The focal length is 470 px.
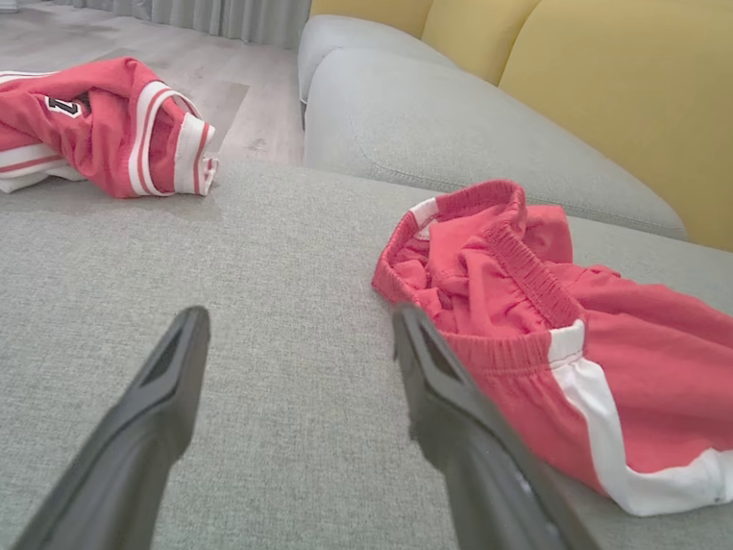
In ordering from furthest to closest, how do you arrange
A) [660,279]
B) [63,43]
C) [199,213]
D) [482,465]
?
[63,43] > [660,279] > [199,213] > [482,465]

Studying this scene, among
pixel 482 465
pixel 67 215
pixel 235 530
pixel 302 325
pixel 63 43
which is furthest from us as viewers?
pixel 63 43

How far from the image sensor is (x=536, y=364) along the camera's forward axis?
0.681 feet

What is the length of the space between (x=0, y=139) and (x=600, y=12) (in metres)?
1.34

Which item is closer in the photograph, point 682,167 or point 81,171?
point 81,171

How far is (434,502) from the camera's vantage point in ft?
0.63

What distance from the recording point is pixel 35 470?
0.502 feet

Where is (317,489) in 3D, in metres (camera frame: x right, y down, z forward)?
(-0.019, 0.084, 0.180)

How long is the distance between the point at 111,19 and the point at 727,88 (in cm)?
344.1

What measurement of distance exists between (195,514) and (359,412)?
83 mm

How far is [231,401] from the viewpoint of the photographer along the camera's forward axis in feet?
0.65

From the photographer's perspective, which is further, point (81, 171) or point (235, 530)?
point (81, 171)

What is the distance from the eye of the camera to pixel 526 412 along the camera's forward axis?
0.21 metres

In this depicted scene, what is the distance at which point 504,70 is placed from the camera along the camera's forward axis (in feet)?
5.36

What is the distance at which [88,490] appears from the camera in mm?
58

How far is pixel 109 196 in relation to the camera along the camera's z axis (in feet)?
1.01

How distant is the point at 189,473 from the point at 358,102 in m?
0.84

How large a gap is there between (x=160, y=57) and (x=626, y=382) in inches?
105.27

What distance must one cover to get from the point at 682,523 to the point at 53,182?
41.3 cm

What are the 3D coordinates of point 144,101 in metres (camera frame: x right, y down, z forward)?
(-0.149, -0.118, 0.300)

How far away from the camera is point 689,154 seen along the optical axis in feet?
2.83

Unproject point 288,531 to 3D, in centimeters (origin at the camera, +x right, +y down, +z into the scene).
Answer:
(-2.8, 9.3, 16.6)

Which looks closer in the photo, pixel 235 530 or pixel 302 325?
pixel 235 530
